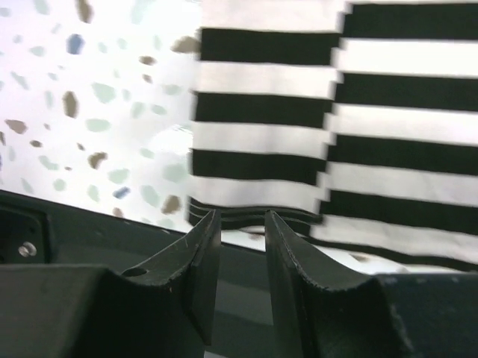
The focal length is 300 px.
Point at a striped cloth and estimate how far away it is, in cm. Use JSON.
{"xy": [267, 78], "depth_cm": 19.4}
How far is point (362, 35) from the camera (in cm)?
17.4
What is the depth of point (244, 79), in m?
0.197
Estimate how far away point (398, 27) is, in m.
0.169
